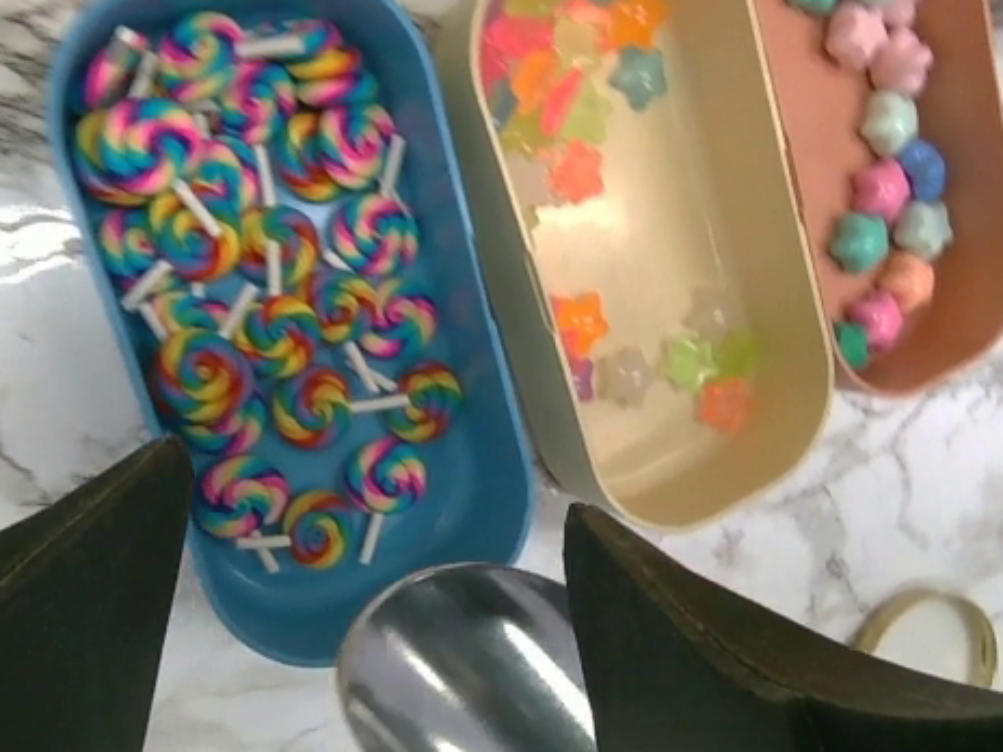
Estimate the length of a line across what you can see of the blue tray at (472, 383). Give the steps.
True size ≈ 10.4 cm
Edge pixels: (129, 356), (473, 239)
Size in pixels = √((473 - 129)² + (356 - 239)²) = 363 px
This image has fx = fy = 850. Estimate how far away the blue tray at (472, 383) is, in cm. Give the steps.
Depth = focal length × true size / size in pixels = 850 × 10.4 / 363 = 24.4 cm
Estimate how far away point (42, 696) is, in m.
0.094
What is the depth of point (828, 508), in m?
0.360
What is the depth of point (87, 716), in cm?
10.7
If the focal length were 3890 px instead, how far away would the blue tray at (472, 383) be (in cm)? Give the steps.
Depth = focal length × true size / size in pixels = 3890 × 10.4 / 363 = 111.4 cm
